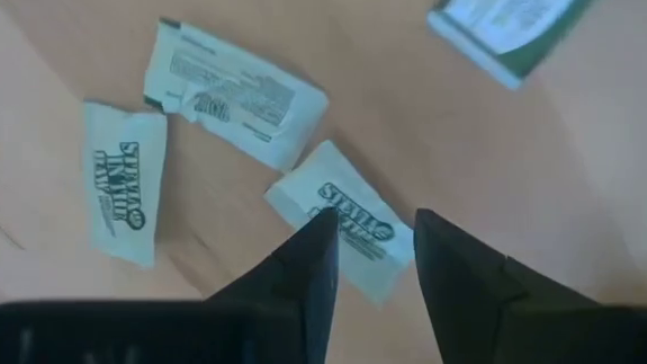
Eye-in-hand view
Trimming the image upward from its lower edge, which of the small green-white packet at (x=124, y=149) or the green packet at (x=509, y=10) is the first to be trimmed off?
the small green-white packet
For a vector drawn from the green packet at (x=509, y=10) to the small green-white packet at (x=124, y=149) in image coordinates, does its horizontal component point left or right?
left
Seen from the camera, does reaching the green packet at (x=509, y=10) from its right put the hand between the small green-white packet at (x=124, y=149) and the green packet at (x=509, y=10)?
no
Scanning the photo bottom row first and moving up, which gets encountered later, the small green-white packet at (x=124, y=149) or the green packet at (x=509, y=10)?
the green packet
